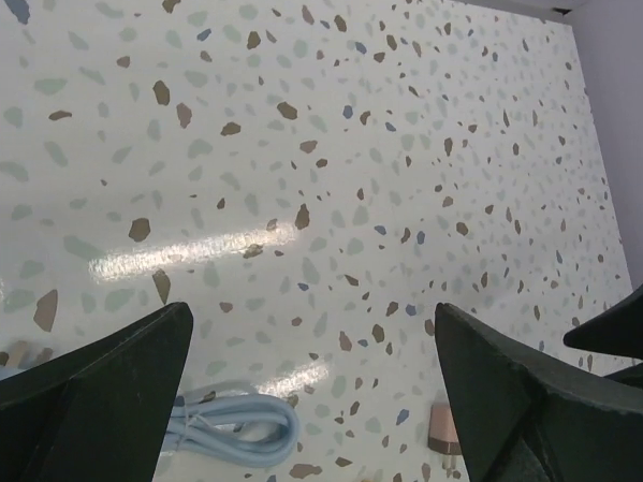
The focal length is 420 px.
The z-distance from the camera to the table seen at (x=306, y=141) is 0.403m.
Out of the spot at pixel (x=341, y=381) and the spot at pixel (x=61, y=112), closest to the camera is the spot at pixel (x=61, y=112).
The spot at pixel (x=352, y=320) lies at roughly 0.404m from the camera.
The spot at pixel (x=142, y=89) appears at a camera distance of 0.331m.
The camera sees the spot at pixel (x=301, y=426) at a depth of 0.362m.
